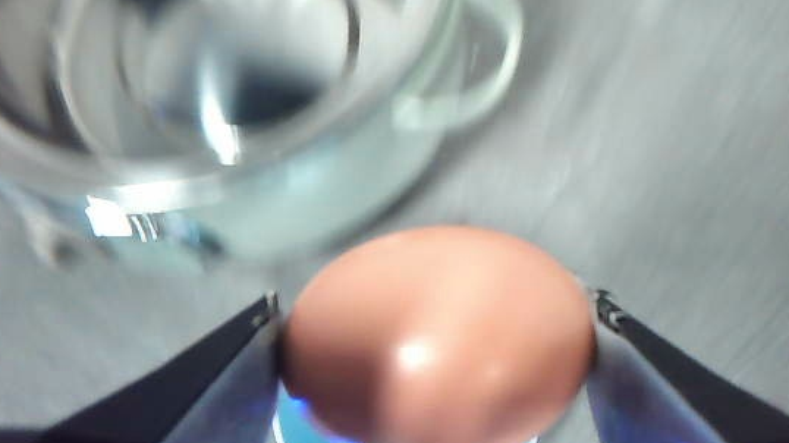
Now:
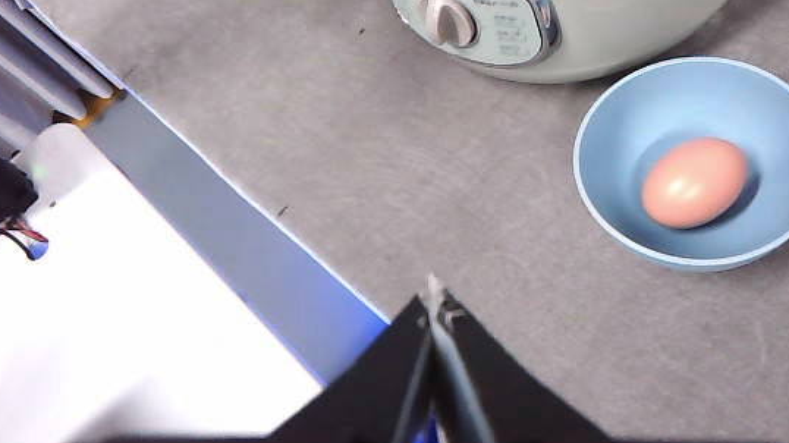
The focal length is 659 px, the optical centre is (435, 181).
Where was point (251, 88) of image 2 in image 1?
out of view
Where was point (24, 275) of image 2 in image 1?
out of view
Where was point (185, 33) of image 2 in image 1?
out of view
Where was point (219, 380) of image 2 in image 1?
out of view
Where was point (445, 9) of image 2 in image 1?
[61, 239]
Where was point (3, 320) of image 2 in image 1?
out of view
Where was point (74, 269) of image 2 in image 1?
out of view
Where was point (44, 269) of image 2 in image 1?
out of view
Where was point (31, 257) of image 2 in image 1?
out of view
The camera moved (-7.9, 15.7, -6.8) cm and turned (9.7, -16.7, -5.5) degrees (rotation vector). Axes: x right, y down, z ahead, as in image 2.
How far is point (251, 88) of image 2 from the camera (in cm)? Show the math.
Match in image 1: out of view, so can't triangulate
Depth ≈ 52.0 cm
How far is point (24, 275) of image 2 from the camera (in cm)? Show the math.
Match in image 1: out of view, so can't triangulate
Depth ≈ 49.6 cm
